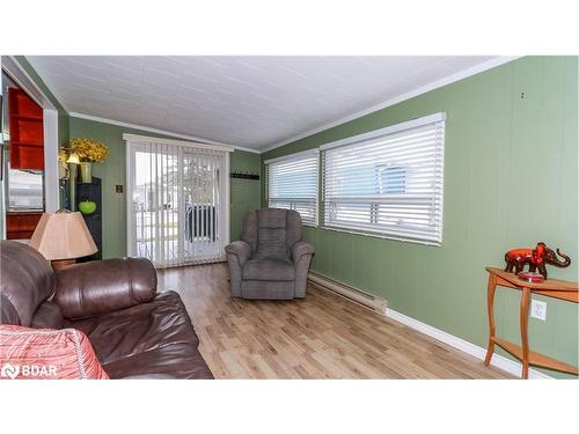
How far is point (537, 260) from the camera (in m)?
1.580
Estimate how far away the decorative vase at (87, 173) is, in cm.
334.6
